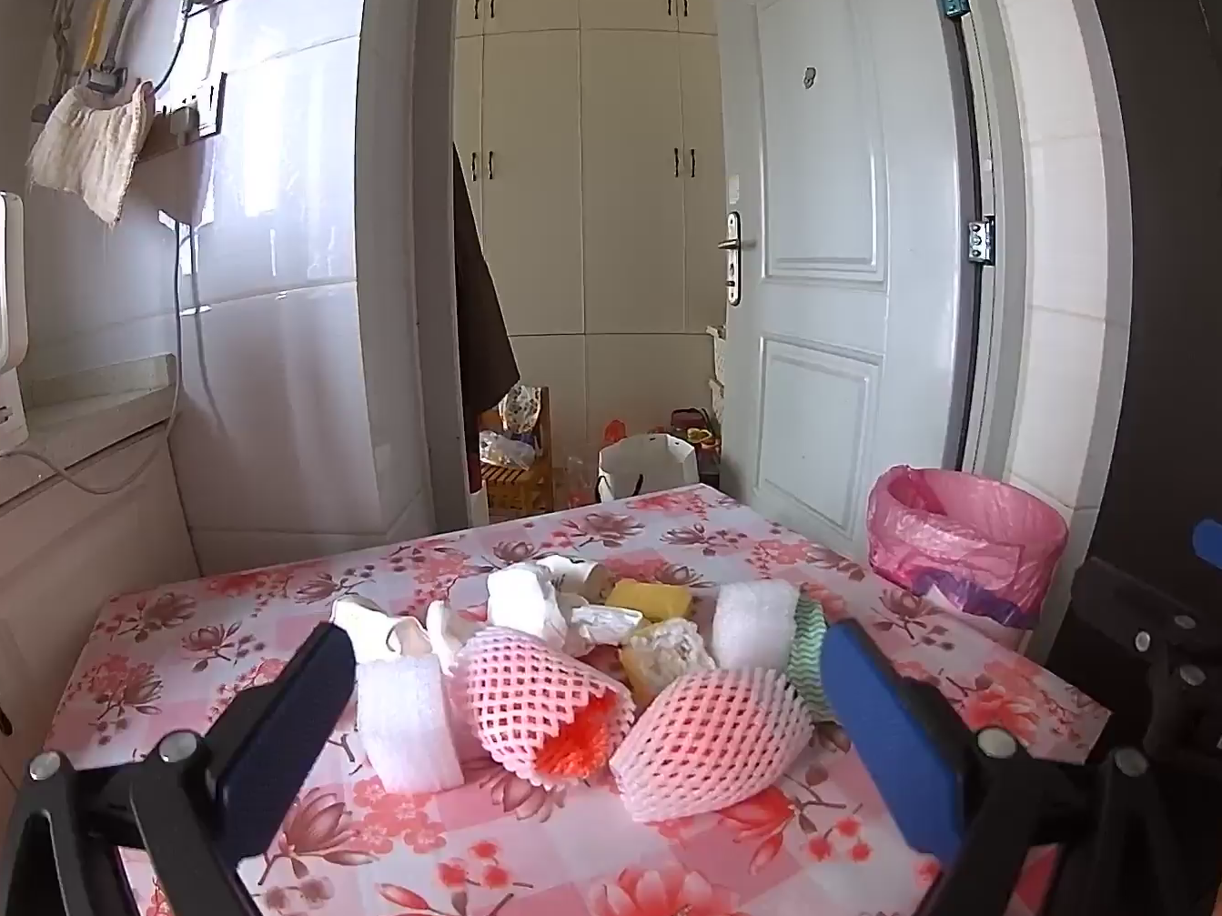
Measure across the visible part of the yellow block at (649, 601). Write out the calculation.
Physical span ~ 7.3 cm
Edges: (606, 596), (692, 607)
Span in the image = sqrt((692 - 606)**2 + (607 - 596)**2) = 87 px
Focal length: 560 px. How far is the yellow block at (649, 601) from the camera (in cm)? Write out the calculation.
Distance = focal length * physical span / span in the image = 560 * 7.3 / 87 = 47.0 cm
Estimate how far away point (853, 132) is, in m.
1.01
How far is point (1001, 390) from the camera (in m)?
0.80
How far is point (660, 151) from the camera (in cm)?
208.4
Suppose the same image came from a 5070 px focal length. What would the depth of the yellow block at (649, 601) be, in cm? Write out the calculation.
Distance = focal length * physical span / span in the image = 5070 * 7.3 / 87 = 425.4 cm
